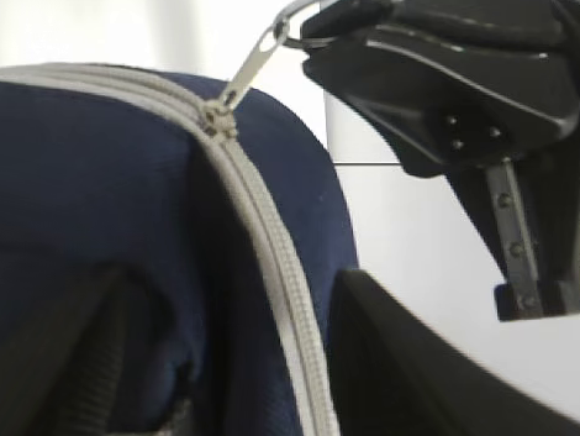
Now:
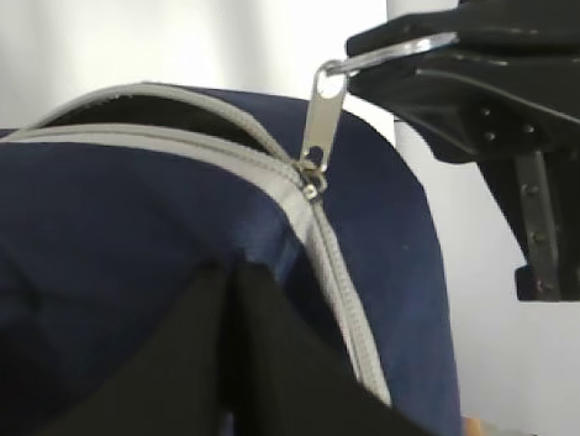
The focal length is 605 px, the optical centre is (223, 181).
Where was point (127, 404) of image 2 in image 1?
on the gripper
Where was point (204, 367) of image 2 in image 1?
on the gripper
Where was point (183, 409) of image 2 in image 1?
on the gripper
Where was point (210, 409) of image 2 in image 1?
on the gripper
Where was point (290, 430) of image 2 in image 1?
on the gripper
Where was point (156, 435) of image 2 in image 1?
on the gripper
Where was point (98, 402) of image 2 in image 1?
on the gripper
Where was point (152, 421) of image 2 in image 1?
on the gripper
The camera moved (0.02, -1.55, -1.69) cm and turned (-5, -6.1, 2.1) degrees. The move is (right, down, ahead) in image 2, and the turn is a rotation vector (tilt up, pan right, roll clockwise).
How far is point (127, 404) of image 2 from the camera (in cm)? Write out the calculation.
In image 1: it moves with the camera, so can't triangulate
Depth: about 6.9 cm
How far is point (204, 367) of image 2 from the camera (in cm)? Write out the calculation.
In image 1: it moves with the camera, so can't triangulate
Depth: about 8.0 cm
